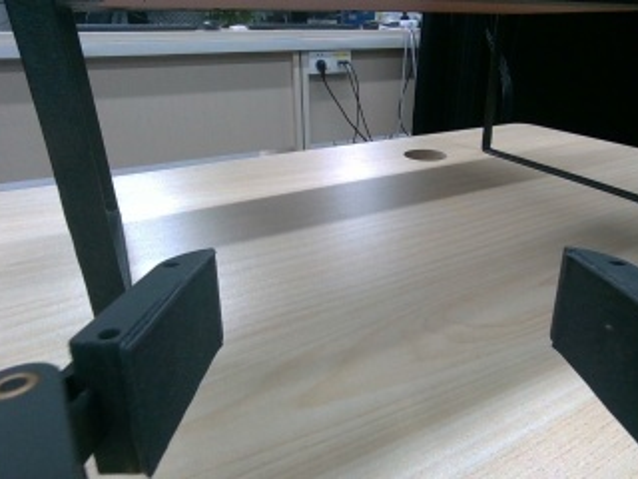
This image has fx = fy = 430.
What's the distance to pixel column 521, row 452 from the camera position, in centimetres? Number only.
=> 16.0
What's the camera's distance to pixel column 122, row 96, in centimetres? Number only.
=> 127.7
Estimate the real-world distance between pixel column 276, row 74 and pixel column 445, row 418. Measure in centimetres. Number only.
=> 137.3
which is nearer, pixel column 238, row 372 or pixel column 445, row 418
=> pixel column 445, row 418
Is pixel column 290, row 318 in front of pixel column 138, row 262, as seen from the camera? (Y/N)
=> Y
